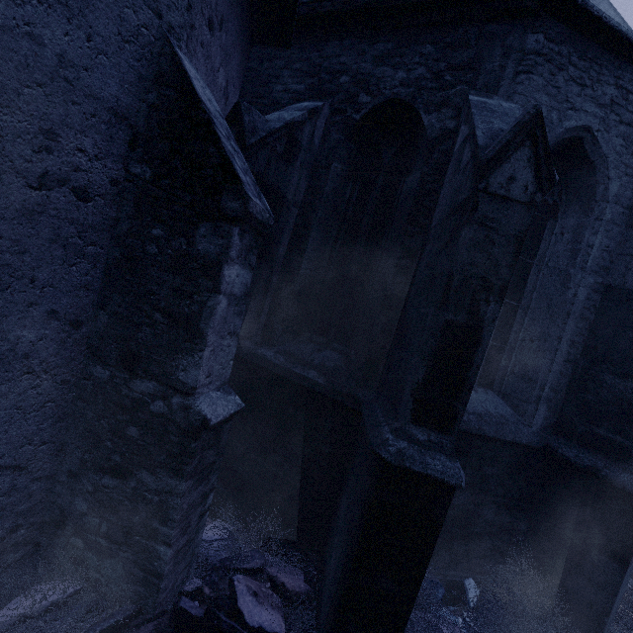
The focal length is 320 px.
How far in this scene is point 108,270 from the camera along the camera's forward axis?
277cm

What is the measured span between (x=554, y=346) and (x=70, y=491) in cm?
584

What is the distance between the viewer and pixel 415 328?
316 centimetres

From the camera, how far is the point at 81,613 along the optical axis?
267 cm

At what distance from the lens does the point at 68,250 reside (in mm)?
2516

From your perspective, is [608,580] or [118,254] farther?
[608,580]

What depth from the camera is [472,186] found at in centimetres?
276

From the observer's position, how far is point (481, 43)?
401 centimetres

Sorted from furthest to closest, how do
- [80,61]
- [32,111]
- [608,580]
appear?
1. [608,580]
2. [80,61]
3. [32,111]

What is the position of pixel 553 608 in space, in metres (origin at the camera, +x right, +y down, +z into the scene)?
(3.01, 3.72, 4.02)

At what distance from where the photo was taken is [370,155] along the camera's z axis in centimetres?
482

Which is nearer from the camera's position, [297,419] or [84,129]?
[84,129]

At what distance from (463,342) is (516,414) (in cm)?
272

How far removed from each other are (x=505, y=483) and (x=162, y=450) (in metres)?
4.28

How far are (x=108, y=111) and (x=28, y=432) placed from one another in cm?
269

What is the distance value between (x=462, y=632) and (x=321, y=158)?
256 inches

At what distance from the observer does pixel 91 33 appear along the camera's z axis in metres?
2.26

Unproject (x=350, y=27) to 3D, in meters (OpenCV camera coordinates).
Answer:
(0.51, -4.29, 4.70)

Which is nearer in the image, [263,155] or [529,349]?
[263,155]

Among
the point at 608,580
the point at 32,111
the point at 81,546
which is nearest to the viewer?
the point at 32,111

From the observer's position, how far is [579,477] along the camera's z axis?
4074mm

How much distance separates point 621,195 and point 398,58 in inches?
140

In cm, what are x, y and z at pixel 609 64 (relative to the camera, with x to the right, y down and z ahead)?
(367, -315, 396)
